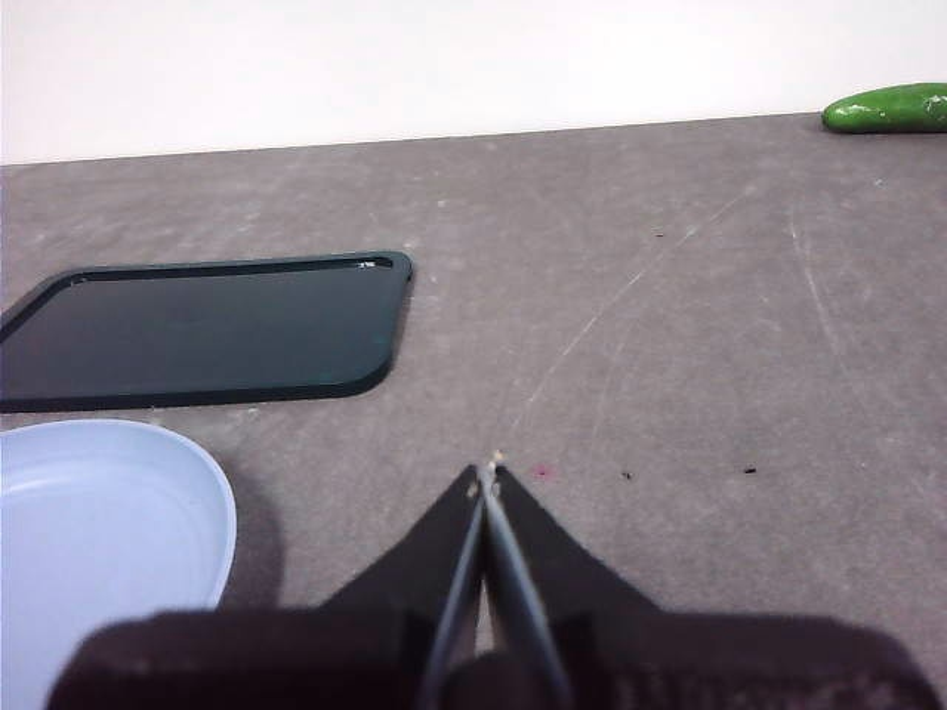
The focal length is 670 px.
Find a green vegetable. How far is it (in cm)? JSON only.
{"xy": [890, 107], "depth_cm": 61.8}
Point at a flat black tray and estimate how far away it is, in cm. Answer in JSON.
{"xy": [206, 327], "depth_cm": 41.5}
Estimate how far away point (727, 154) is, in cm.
62.1
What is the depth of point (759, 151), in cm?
62.2
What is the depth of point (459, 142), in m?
0.71
